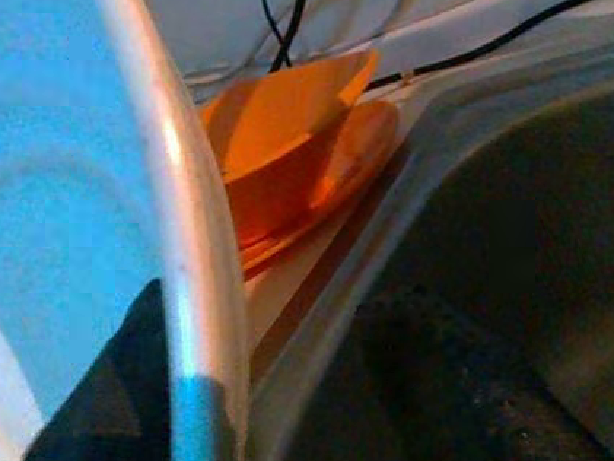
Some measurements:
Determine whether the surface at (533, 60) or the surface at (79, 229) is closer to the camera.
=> The surface at (79, 229) is closer.
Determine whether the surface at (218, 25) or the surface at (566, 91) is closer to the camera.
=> The surface at (566, 91) is closer.
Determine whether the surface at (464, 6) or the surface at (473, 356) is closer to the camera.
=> The surface at (473, 356) is closer.
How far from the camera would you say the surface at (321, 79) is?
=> Approximately 36.4 centimeters.
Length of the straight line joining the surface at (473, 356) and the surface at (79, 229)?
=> 8.2 centimeters or so.
